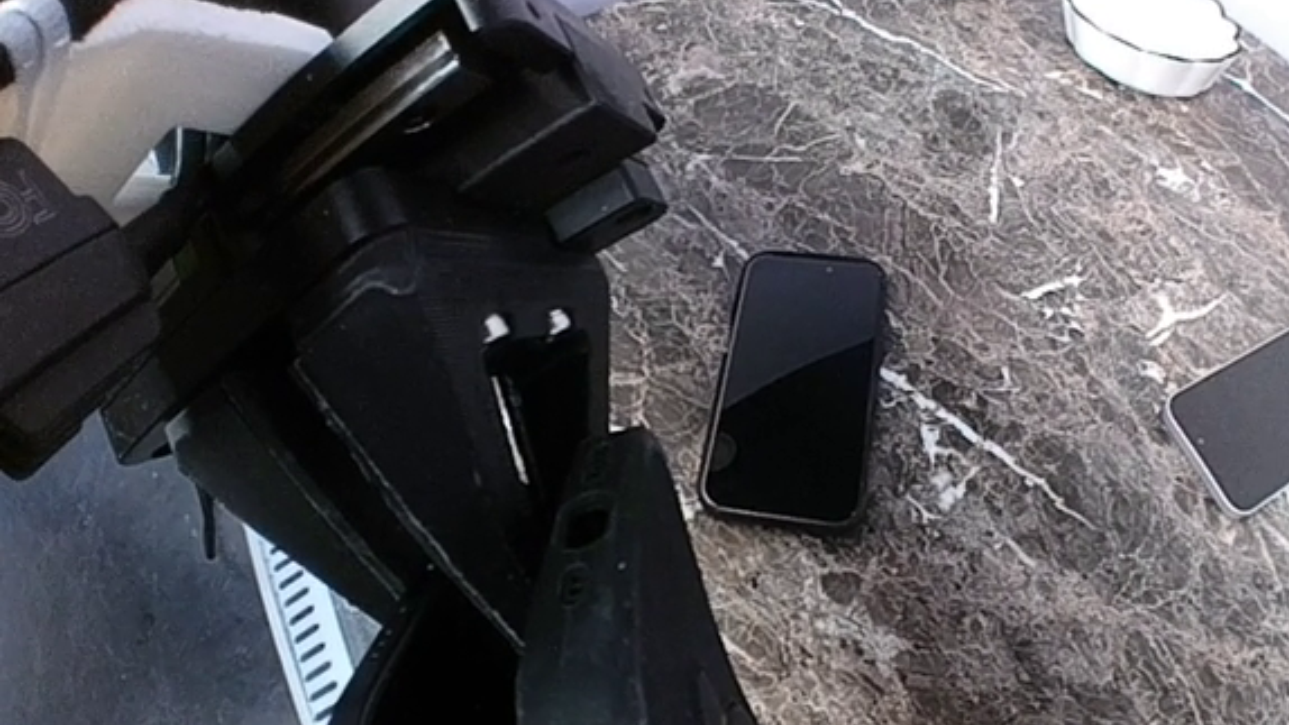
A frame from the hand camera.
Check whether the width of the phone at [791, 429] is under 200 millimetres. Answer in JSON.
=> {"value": true}
